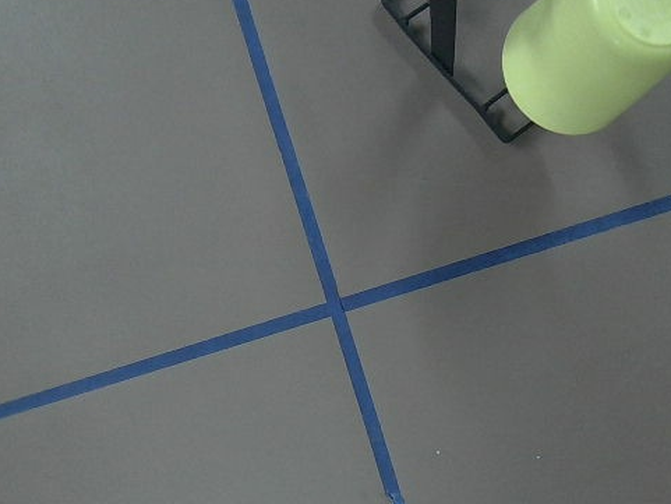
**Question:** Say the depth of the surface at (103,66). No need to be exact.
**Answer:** Maybe 472 millimeters.

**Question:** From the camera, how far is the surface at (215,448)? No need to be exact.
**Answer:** The camera is 442 millimeters from the surface at (215,448).

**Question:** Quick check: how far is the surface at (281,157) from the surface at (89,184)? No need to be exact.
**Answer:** ~137 millimeters

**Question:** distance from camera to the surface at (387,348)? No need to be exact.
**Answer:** That's 429 millimeters.

